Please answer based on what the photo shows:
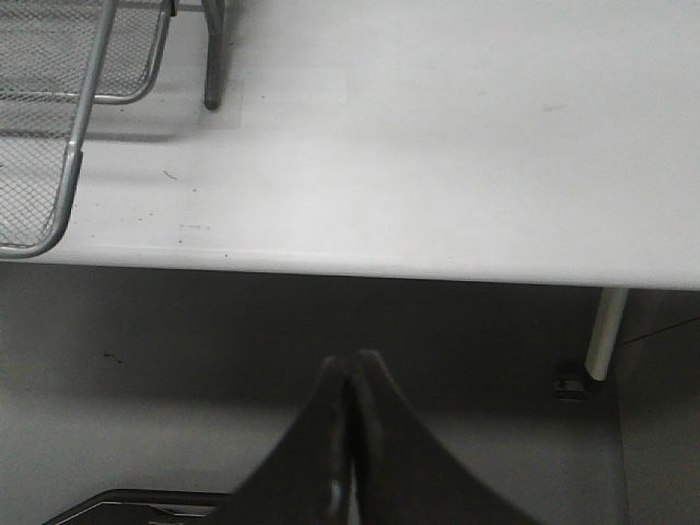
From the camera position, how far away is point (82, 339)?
104.5 centimetres

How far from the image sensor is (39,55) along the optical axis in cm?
38.8

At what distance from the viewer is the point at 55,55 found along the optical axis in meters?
0.388

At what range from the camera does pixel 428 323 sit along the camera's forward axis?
1033 millimetres

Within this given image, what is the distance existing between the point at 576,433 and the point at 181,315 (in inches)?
29.90

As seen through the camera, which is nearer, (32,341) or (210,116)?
(210,116)

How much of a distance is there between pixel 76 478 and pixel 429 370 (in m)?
0.662

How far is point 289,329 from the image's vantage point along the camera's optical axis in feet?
3.409

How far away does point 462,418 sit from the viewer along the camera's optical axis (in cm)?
97.8

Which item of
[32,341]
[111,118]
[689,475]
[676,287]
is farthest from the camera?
[32,341]

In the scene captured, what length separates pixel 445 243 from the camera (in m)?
0.353

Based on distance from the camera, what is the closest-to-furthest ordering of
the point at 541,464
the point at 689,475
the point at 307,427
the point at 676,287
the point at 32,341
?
1. the point at 307,427
2. the point at 676,287
3. the point at 689,475
4. the point at 541,464
5. the point at 32,341

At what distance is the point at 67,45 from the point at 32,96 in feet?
0.228

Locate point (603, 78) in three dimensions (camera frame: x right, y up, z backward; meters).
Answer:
(0.185, 0.124, -0.391)

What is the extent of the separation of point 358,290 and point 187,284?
335 millimetres

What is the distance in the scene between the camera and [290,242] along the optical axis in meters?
0.355

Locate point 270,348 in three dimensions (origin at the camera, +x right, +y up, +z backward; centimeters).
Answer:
(-14.5, -18.8, -103.0)

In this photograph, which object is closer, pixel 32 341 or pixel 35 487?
pixel 35 487

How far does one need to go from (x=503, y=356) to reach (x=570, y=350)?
0.399 feet

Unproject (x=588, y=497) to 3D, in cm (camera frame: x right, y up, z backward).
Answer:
(41.2, -42.0, -92.4)

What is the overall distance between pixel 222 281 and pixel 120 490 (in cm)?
40.0

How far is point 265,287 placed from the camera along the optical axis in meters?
1.069
